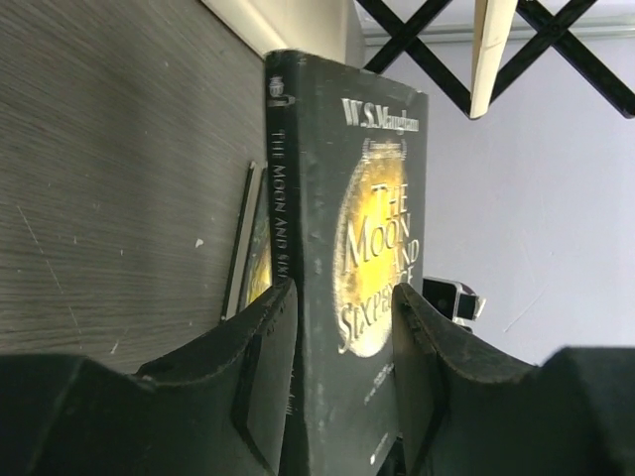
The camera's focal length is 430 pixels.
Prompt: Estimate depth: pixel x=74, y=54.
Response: The camera is 228 millimeters from pixel x=74, y=54.

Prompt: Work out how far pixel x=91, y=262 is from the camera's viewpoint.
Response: Pixel x=91, y=262 sits about 245 millimeters away.

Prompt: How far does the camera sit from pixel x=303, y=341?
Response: The camera is 163 millimeters from pixel x=303, y=341.

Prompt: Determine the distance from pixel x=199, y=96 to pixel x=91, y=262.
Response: Close to 156 millimeters.

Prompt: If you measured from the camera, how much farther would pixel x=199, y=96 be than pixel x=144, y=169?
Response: Looks like 54 millimeters.

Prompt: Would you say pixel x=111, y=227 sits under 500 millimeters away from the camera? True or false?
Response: true

